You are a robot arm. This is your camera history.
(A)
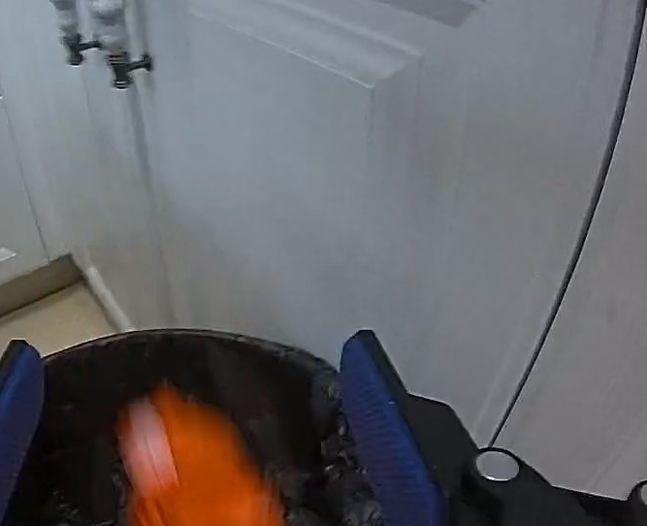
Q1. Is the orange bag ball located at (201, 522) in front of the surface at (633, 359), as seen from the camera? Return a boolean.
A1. true

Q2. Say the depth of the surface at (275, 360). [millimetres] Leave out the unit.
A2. 366

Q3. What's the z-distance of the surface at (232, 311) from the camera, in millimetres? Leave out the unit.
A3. 446

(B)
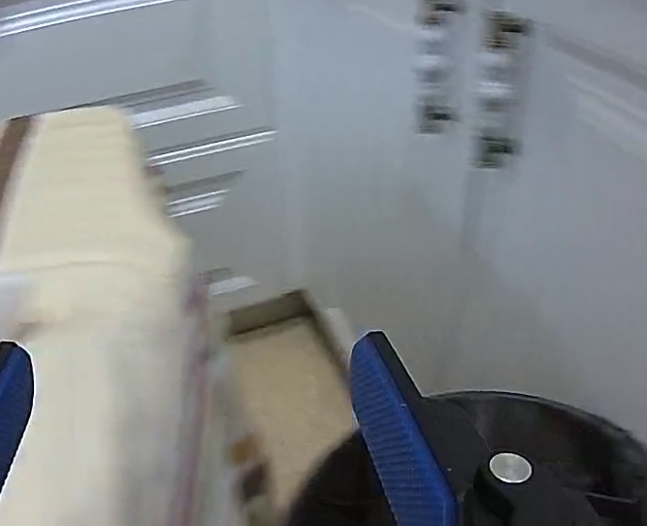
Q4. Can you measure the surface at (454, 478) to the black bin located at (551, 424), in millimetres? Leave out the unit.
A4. 370

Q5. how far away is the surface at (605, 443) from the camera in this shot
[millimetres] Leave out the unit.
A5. 382

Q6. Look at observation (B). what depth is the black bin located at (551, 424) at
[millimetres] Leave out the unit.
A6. 409

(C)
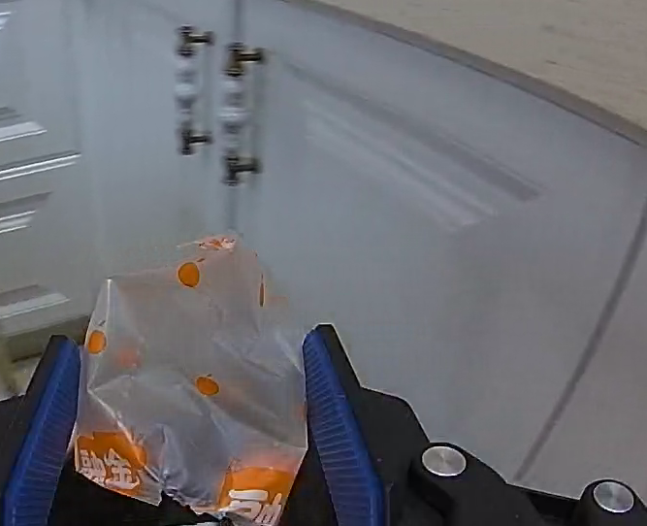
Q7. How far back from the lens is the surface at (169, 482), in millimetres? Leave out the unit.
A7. 106

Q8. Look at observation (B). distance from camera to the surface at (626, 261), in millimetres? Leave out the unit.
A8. 359

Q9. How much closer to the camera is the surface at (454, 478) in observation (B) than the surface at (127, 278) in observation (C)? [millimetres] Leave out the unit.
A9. 27

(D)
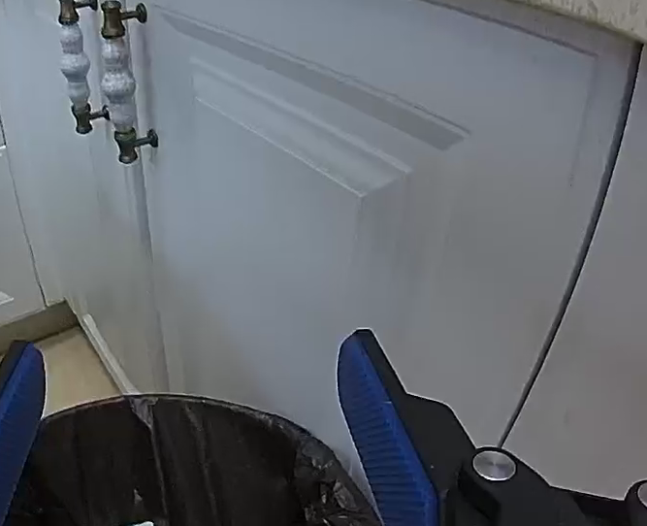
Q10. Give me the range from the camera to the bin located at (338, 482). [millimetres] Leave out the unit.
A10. 340

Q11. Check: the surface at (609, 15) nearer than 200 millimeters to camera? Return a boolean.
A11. true

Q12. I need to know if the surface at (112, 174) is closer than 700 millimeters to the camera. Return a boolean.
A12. true

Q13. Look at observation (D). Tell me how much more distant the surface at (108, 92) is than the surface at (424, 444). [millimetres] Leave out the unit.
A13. 270

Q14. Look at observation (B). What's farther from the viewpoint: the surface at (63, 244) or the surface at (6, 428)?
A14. surface at (63, 244)

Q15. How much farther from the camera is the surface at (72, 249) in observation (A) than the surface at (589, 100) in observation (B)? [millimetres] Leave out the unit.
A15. 534

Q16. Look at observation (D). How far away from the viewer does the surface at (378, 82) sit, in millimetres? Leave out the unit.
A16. 224

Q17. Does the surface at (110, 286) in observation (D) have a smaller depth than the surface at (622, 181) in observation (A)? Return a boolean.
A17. false

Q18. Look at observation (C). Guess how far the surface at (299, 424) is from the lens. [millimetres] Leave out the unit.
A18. 116

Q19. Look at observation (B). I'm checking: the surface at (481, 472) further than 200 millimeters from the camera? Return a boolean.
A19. false

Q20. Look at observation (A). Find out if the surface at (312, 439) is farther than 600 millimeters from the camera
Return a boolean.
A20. false

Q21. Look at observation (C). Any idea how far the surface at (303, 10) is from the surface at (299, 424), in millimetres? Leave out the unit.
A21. 322

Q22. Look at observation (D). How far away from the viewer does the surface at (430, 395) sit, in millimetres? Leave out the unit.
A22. 272

